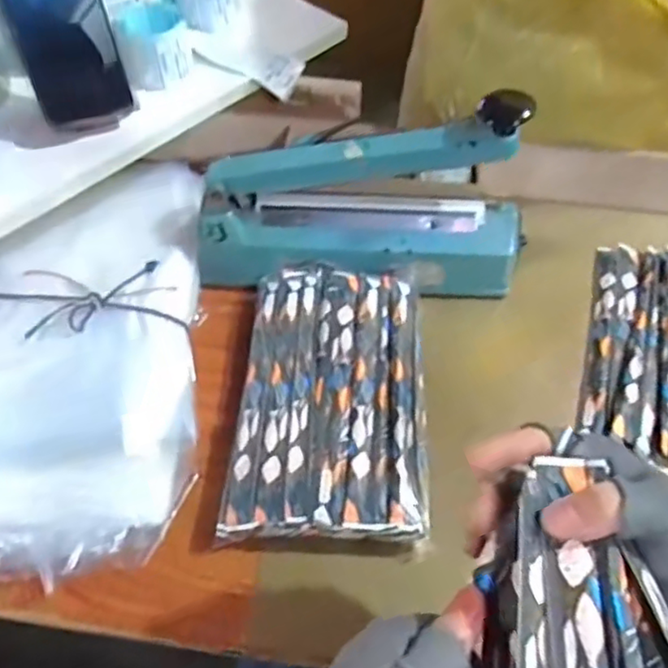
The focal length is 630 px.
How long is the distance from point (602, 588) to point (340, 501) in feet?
0.73

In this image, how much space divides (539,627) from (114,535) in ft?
1.10

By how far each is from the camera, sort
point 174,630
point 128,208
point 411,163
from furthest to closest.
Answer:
point 128,208, point 411,163, point 174,630

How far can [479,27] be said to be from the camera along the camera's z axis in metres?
0.60

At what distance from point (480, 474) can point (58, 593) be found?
13.23 inches

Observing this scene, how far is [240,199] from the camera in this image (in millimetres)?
574

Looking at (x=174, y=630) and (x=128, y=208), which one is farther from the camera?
(x=128, y=208)

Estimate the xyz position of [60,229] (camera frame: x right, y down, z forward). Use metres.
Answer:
(-0.256, -0.098, 0.589)

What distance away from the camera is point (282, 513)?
1.524 feet

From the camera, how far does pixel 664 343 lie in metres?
0.58

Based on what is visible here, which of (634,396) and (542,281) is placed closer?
(634,396)

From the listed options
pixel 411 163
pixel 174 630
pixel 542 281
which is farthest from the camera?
pixel 542 281

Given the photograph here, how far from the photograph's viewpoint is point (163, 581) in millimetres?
476

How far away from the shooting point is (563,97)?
2.019 ft

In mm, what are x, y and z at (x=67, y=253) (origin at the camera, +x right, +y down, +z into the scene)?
(-243, -74, 573)

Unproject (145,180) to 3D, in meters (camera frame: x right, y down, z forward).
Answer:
(-0.194, -0.159, 0.650)

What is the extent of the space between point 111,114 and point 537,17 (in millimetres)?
391

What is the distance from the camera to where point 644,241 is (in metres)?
0.71

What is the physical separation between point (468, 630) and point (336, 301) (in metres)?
0.33

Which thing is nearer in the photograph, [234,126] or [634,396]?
[634,396]

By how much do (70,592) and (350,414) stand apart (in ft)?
0.81

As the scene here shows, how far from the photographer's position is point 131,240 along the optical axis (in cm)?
58.9

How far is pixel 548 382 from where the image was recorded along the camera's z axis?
786 mm
